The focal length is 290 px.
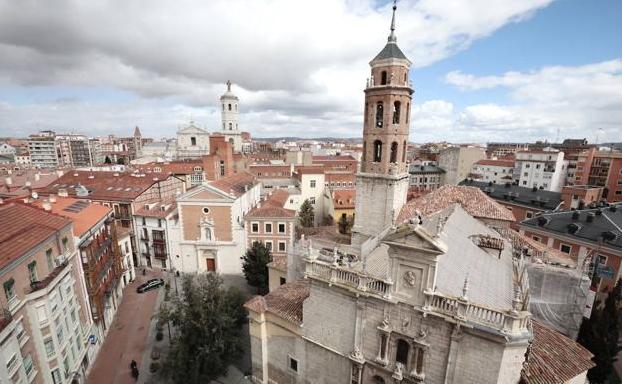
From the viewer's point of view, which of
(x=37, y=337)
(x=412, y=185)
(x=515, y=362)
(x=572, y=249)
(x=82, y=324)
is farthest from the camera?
(x=412, y=185)

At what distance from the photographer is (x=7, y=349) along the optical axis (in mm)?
14570

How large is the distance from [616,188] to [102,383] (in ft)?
282

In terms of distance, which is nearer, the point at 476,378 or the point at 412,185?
the point at 476,378

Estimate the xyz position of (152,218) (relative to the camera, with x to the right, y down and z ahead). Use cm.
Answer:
(-2038, 341, 3728)

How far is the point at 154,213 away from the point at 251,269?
15.7m

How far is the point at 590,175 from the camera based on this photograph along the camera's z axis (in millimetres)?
67500

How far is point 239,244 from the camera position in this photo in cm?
3700

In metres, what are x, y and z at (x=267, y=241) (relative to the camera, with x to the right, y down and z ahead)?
(-5.53, 6.29, 36.88)

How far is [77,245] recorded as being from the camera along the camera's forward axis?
2255cm

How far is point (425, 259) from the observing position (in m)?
13.0

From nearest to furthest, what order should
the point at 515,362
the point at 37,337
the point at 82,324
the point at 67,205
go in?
the point at 515,362 → the point at 37,337 → the point at 82,324 → the point at 67,205

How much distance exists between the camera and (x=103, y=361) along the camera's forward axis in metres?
24.2

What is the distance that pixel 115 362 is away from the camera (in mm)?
24078

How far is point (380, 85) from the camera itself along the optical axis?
22609 mm

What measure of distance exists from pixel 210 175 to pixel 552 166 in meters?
77.3

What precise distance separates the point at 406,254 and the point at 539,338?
9039 mm

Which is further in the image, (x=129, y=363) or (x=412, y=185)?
(x=412, y=185)

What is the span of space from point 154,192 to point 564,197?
6178 centimetres

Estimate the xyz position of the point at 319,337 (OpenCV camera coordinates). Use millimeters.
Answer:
(502, 8592, 17125)

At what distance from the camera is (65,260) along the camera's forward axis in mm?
20188

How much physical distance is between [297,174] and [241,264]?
2641 centimetres

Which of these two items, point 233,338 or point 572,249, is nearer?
point 233,338
